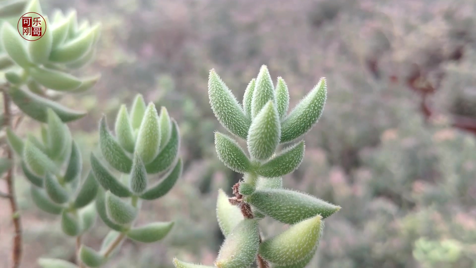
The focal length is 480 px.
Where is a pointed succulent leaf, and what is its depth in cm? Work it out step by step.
Position in the image: (290, 205)
Edge pixels: (245, 199), (337, 211)
Apparent span = √((337 − 245)² + (211 − 199)²) = 93 px
True span ≈ 1.7 cm
Distance = focal length × true span / apparent span = 480 × 1.7 / 93 = 8.8 cm
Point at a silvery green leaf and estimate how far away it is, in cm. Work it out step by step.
Position in the image: (227, 107)
Edge pixels: (210, 71), (244, 138)
Apparent span = √((244 − 210)² + (138 − 71)²) = 75 px
True span ≈ 1.4 cm
Distance = focal length × true span / apparent span = 480 × 1.4 / 75 = 9.0 cm
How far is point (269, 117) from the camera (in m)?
0.081
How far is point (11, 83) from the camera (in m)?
0.113
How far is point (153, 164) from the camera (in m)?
0.110
